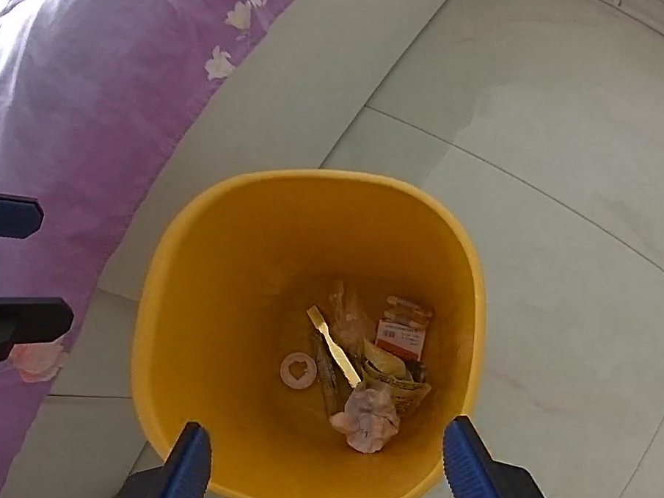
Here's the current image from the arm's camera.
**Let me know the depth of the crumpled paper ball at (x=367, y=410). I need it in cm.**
43

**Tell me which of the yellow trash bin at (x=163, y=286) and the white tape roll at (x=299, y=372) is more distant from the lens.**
white tape roll

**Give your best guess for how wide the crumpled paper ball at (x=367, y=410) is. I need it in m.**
0.06

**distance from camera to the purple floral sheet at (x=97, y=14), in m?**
0.24

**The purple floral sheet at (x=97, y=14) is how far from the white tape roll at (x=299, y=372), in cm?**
40

